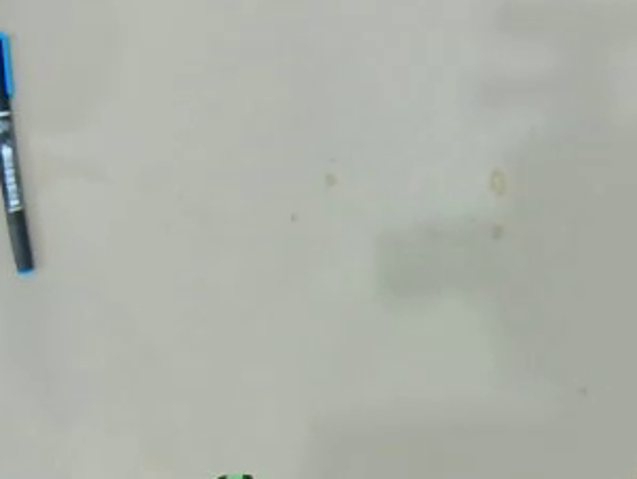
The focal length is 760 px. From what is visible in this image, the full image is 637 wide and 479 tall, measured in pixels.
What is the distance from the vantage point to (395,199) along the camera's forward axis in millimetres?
354

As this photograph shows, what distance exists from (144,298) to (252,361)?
2.59 inches

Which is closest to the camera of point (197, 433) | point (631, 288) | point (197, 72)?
point (631, 288)

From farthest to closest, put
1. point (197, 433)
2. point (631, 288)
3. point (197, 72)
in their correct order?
point (197, 433) → point (197, 72) → point (631, 288)

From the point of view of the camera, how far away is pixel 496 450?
364 millimetres

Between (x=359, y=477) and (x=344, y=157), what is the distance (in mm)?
164

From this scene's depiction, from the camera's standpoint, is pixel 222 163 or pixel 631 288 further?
pixel 222 163

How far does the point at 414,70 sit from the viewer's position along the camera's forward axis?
1.120ft

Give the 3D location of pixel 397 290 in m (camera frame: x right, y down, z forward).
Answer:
(0.037, 0.024, 0.361)

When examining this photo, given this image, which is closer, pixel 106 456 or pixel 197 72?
pixel 197 72

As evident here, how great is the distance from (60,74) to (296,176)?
0.459ft

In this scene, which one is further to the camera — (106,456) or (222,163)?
(106,456)

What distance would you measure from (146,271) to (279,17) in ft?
0.468

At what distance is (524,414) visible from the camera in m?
0.358

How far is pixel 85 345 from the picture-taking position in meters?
0.406

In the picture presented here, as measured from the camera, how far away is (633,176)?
0.327 m

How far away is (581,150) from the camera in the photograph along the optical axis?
0.330m

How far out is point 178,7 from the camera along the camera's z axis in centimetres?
36.2

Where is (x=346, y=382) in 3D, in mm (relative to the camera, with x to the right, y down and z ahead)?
(13, 71, 375)

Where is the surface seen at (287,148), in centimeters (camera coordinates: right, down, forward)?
(-1.5, -4.3, 36.1)

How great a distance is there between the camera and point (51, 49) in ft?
1.252

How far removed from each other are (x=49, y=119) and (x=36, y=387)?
5.94 inches
